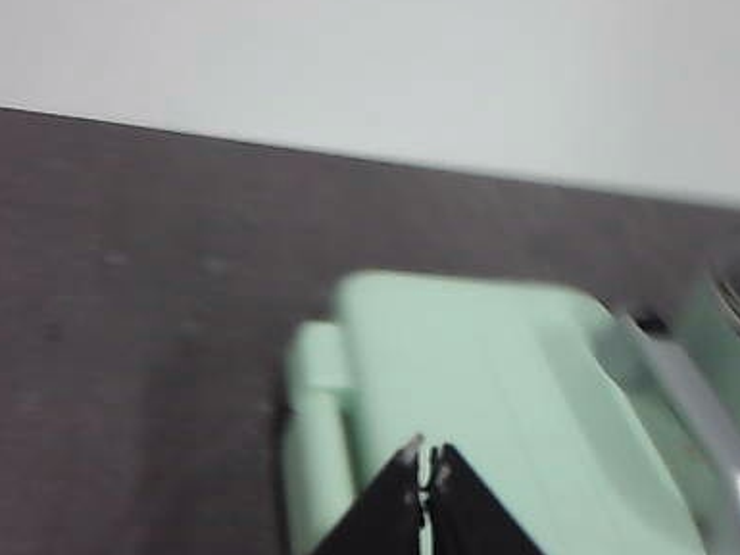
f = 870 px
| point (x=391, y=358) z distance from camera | 16.6 inches |
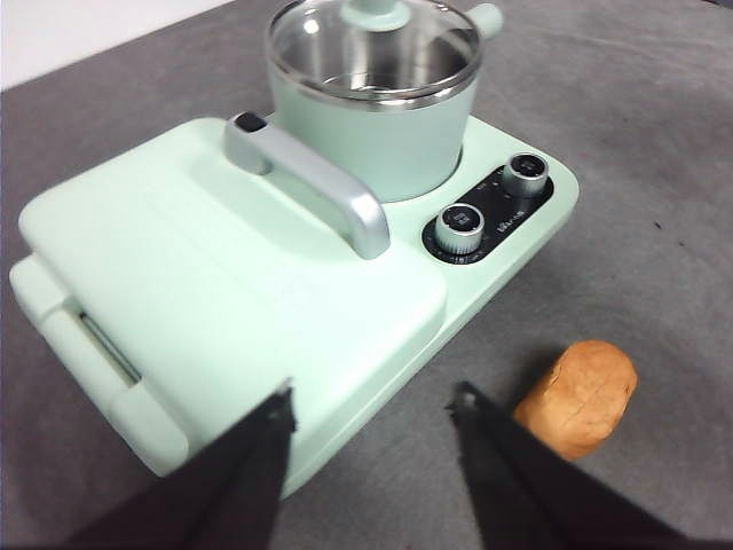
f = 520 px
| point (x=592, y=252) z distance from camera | 17.8 inches |
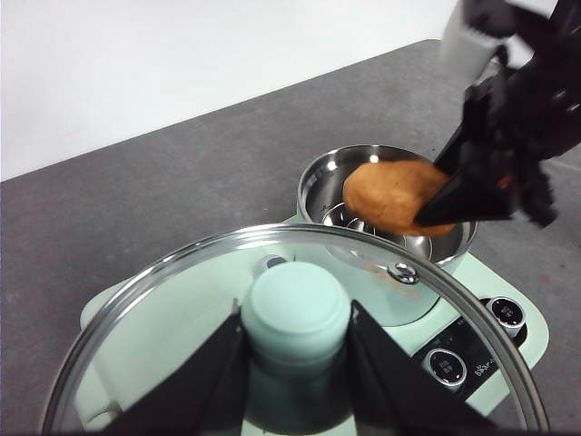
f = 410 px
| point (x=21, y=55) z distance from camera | 19.1 inches |
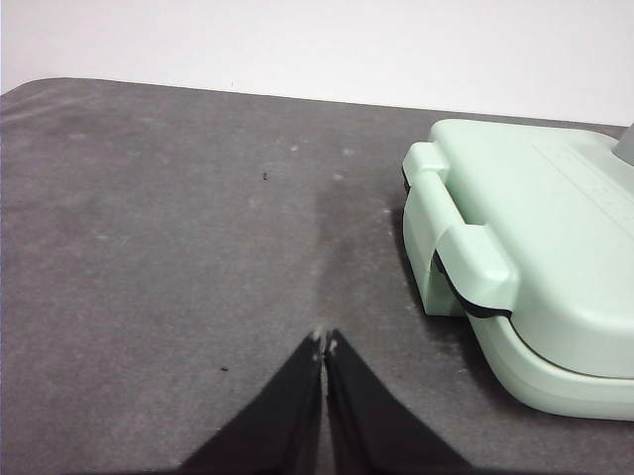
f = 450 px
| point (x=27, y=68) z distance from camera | 25.7 inches |
